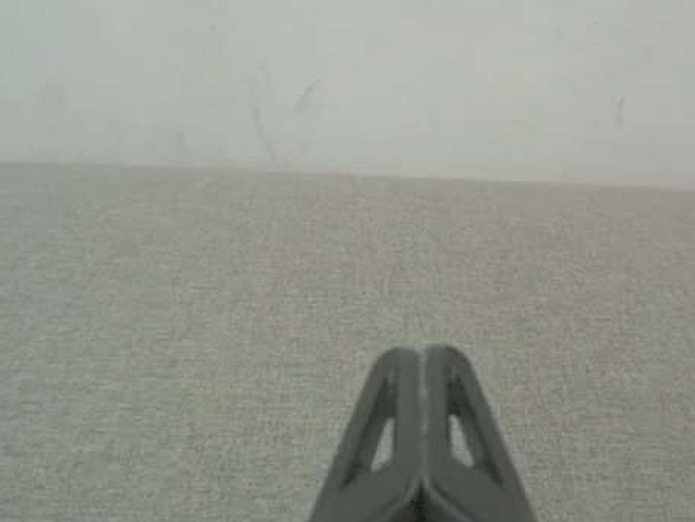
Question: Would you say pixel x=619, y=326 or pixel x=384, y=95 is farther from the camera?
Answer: pixel x=384, y=95

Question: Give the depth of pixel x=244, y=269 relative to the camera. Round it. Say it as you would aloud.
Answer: thirty-three centimetres

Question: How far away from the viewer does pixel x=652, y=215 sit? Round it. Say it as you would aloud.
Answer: thirty-eight centimetres

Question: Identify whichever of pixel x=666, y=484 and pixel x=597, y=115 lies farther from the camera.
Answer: pixel x=597, y=115

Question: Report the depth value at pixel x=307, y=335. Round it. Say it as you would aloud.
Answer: twenty-nine centimetres

